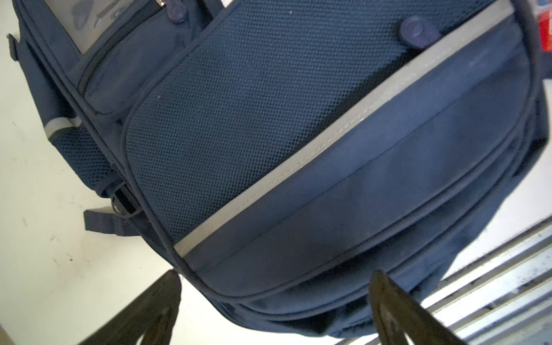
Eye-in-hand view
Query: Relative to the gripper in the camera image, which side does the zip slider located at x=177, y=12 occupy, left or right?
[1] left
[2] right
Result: [1] left
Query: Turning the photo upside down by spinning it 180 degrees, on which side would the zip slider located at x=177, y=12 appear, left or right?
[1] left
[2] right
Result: [2] right
